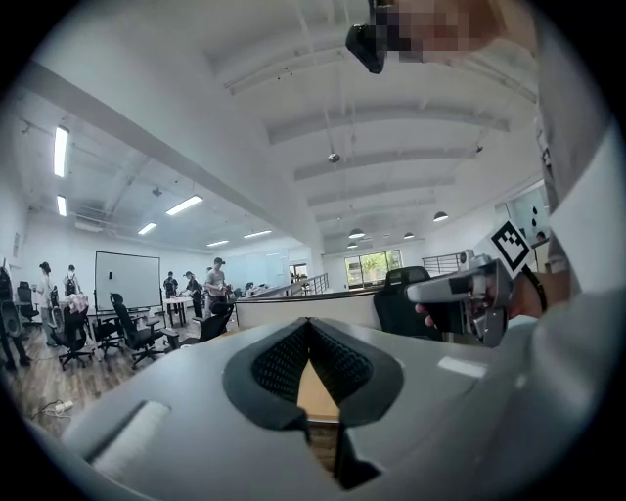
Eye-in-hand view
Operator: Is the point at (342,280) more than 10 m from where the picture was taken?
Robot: No
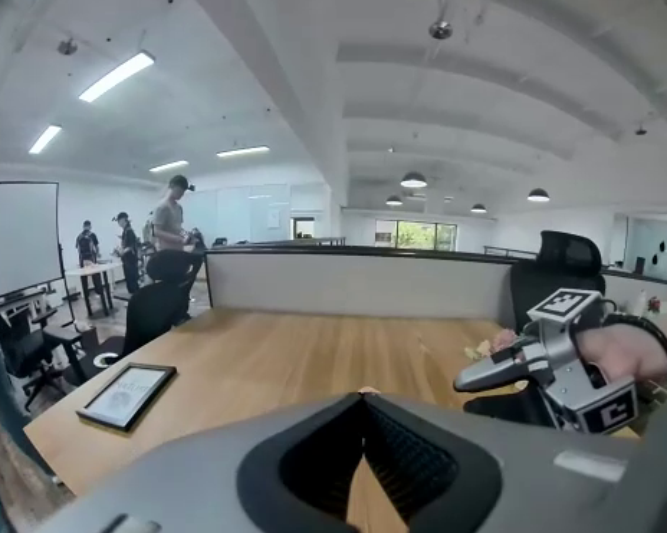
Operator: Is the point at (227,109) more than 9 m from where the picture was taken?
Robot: No
